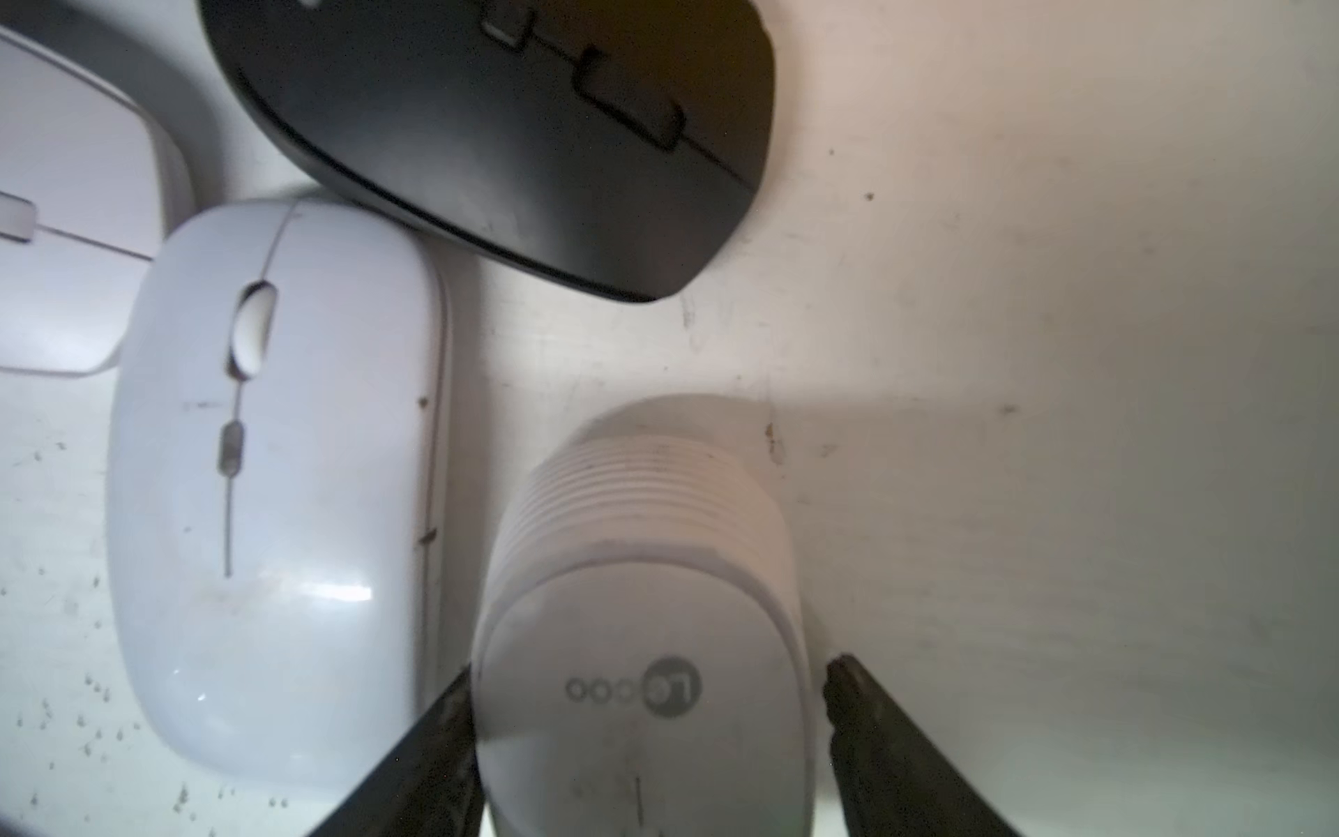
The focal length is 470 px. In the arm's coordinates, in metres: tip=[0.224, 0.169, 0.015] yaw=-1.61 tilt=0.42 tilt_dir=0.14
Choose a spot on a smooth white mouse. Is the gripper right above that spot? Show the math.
Smooth white mouse: at (275, 491)
Where the gripper would land: (668, 681)
Error right in the picture ~ -0.064 m
Error up in the picture ~ 0.039 m
Picture right, in the arm's axes = (cos(yaw), sin(yaw)) = (cos(-1.61), sin(-1.61)) = (-0.039, -0.999)
Picture up, in the arm's axes = (-sin(yaw), cos(yaw)) = (0.999, -0.039)
Move = error right * picture right + error up * picture up = -0.064 * (-0.039, -0.999) + 0.039 * (0.999, -0.039) = (0.041, 0.062) m
Target = tip + move = (0.224, 0.169) + (0.041, 0.062) = (0.265, 0.231) m
Distance to move = sqrt(0.041**2 + 0.062**2) = 0.074 m
Lined up (within 0.02 m)? 0.074 >= 0.02, so no
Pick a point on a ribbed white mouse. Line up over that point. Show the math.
Ribbed white mouse: at (645, 614)
Where the gripper would land: (668, 681)
Error right in the picture ~ -0.002 m
Error up in the picture ~ 0.023 m
Picture right, in the arm's axes = (cos(yaw), sin(yaw)) = (cos(-1.61), sin(-1.61)) = (-0.039, -0.999)
Picture up, in the arm's axes = (-sin(yaw), cos(yaw)) = (0.999, -0.039)
Move = error right * picture right + error up * picture up = -0.002 * (-0.039, -0.999) + 0.023 * (0.999, -0.039) = (0.023, 0.001) m
Target = tip + move = (0.224, 0.169) + (0.023, 0.001) = (0.247, 0.170) m
Distance to move = sqrt(0.023**2 + 0.001**2) = 0.023 m
Lined up before the move (within 0.02 m)? 0.023 >= 0.02, so no
